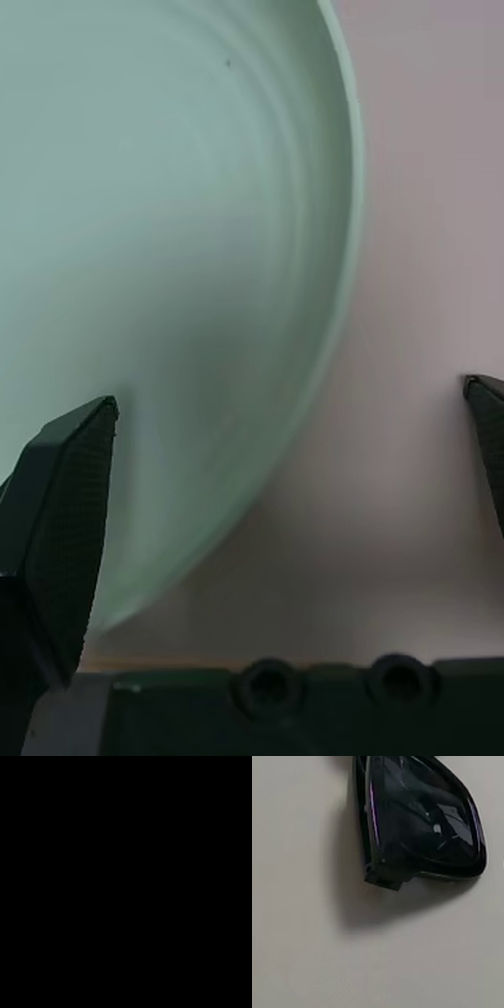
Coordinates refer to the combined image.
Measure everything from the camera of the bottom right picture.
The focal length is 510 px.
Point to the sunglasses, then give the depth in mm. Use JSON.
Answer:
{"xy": [408, 769], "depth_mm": 192}

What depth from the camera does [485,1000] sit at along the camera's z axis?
15.7 centimetres

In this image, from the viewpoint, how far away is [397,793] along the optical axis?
0.182m

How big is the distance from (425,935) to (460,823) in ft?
0.157

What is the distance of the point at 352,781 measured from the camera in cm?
20.7

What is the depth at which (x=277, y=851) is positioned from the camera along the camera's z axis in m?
0.177

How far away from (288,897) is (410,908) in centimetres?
4.1

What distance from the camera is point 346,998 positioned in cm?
14.8

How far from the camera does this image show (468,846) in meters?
0.186

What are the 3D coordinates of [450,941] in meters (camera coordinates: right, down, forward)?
(0.023, 0.019, 0.168)

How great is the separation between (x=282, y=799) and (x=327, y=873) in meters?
0.040

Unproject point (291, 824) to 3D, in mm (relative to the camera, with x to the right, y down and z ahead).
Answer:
(-33, -21, 187)

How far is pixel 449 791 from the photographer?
0.198 metres

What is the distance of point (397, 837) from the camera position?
17.1 centimetres
